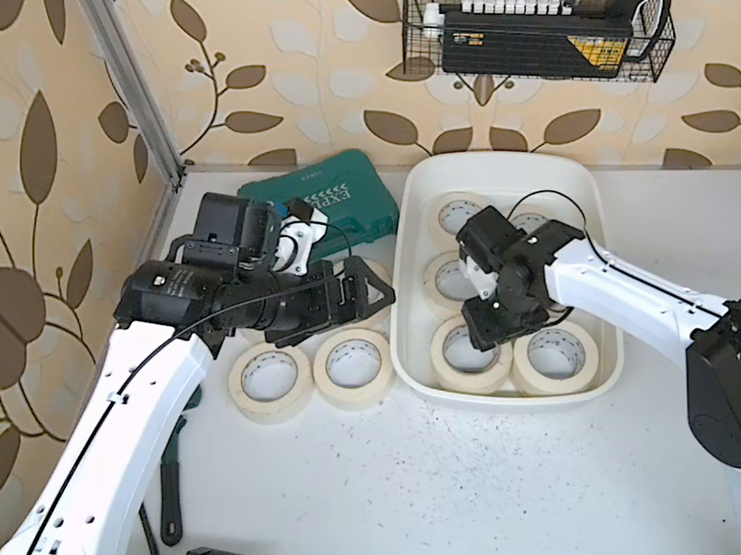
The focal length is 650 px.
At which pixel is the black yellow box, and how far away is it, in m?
(612, 28), 0.849 m
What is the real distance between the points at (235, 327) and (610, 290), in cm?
34.2
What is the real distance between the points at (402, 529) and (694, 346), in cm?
49.1
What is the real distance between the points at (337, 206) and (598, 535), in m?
0.643
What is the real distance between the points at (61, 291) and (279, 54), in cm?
49.3
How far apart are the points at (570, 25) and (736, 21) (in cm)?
35.7
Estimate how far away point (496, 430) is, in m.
0.912
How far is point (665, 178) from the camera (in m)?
1.230
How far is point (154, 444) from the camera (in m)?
0.454
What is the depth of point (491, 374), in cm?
88.5
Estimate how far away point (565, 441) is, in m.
0.901
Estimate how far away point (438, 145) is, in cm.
123.0
